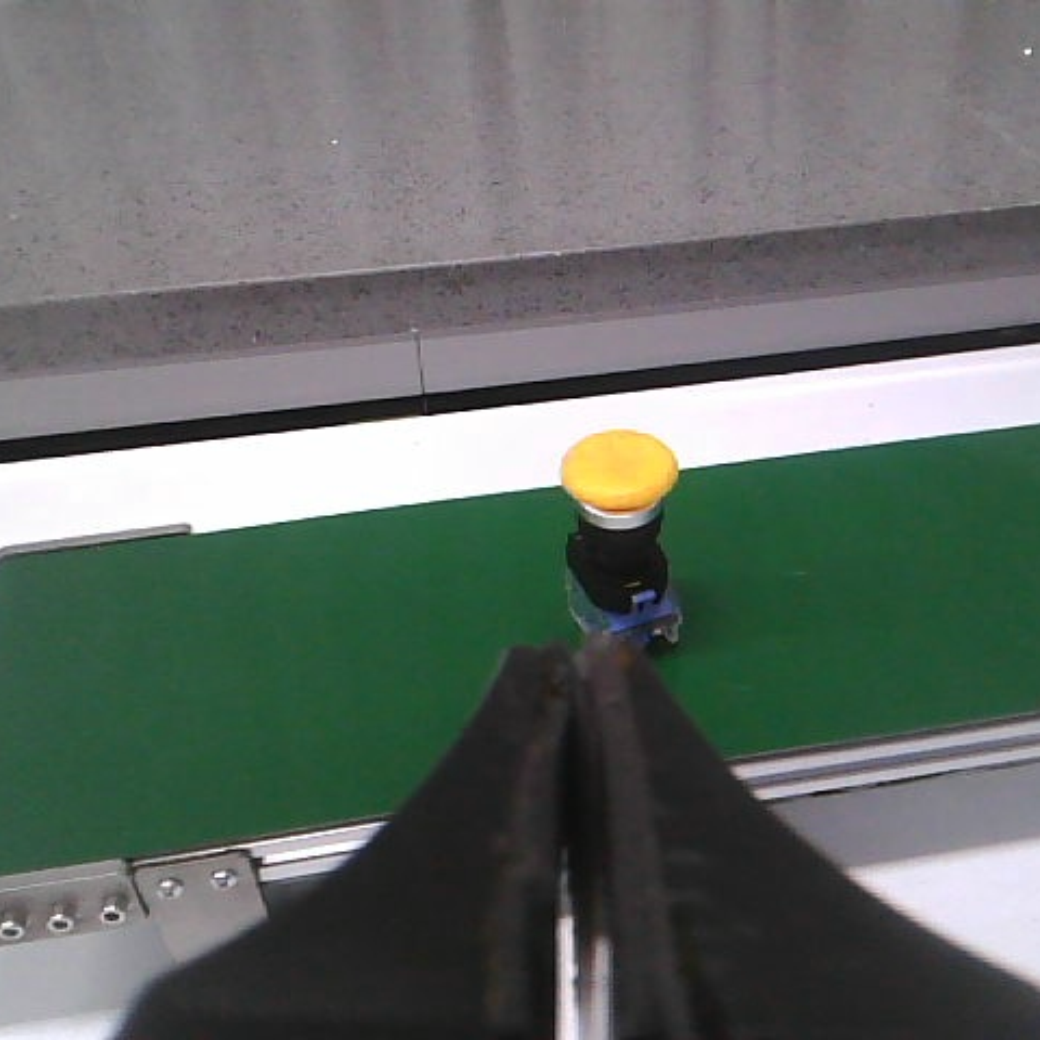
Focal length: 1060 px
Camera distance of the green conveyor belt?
36.7 centimetres
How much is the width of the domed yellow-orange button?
3.5 centimetres
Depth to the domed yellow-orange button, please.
32.2 centimetres
